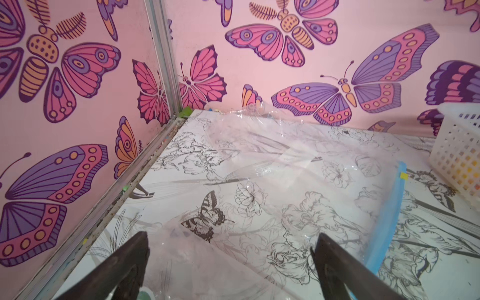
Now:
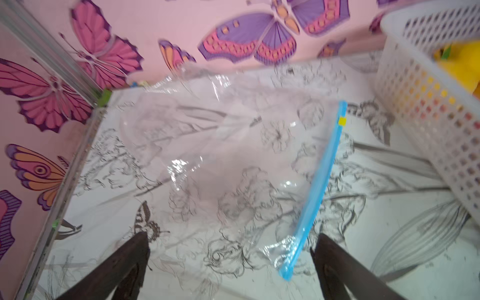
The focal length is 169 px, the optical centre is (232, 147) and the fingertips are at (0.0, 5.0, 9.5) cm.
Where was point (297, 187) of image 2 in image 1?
[361, 221]
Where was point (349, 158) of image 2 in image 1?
[413, 211]
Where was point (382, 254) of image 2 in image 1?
out of view
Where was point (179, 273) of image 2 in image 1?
[241, 261]
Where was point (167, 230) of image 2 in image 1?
[232, 220]
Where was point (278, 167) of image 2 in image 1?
[341, 199]
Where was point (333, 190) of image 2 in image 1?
[400, 234]
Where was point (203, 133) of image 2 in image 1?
[268, 155]
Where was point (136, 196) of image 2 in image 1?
[206, 185]
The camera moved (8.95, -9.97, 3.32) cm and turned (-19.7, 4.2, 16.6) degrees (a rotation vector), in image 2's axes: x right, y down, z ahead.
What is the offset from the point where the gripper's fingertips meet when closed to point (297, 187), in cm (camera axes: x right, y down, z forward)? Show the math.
Same point in image 1: (361, 221)
Lens distortion: small
Without the rotation = (361, 221) rotated by (19.7, -4.2, -16.6) degrees = (343, 124)
Shift in y = 124 - 187 = -63 px
Pixels from centre = 124 - 147 = -23 px
Depth = (focal length · move down - pixels from centre · move ahead) / shift = (169 · (-9.97) - (-23) · 3.32) / (-63) = (-1684.93 - (-76.36)) / (-63) = -1608.57 / (-63) = 25.5 cm
Right of the camera ≈ 9.8 cm
Down from the camera ≈ 5.7 cm
Offset = (right, down, depth) - fingertips = (9.8, 5.7, 25.5) - (0.0, 5.0, 9.5) = (9.8, 0.7, 16.0) cm
If I closed now, would that point be between the fingertips? no
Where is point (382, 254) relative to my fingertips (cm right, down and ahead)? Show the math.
Same point in image 1: out of view, so can't triangulate
Depth by eye ≈ 19.8 cm
Right of the camera ≈ 17.8 cm
Down from the camera ≈ 11.9 cm
Offset = (right, down, depth) - fingertips = (17.8, 11.9, 19.8) - (0.0, 5.0, 9.5) = (17.8, 6.9, 10.3) cm
If I closed now, would that point be between the fingertips? no
